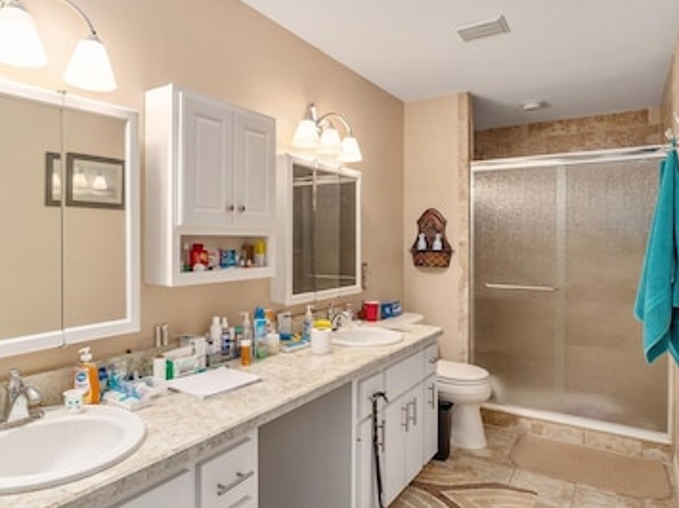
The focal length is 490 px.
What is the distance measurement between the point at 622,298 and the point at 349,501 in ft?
7.81

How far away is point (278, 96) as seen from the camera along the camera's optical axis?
2426mm

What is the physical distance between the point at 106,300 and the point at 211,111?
800 mm

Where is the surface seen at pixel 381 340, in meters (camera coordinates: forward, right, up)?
(2.56, 0.21, -0.45)

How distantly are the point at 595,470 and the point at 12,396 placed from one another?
3092mm

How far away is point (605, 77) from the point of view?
10.7ft

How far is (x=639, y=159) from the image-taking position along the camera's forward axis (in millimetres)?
3234

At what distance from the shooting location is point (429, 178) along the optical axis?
3.68 meters

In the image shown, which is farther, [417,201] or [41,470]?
[417,201]

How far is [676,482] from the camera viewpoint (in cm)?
278

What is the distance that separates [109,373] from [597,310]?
10.3 ft

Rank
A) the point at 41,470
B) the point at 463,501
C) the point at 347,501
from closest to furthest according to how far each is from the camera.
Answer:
the point at 41,470 < the point at 347,501 < the point at 463,501

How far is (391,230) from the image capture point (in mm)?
3581

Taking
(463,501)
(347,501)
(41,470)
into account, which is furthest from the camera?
(463,501)

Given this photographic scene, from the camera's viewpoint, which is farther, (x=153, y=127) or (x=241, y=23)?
(x=241, y=23)

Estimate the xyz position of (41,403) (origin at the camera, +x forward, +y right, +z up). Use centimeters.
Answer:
(138, -88, -44)

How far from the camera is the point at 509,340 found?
12.1 feet

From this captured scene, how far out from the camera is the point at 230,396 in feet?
5.26

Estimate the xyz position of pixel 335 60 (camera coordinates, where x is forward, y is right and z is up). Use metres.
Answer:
(2.87, -0.03, 1.15)

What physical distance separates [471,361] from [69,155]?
3.05m

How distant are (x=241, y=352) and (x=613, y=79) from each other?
299 centimetres

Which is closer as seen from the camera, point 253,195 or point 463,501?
point 253,195

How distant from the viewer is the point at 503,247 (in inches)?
145
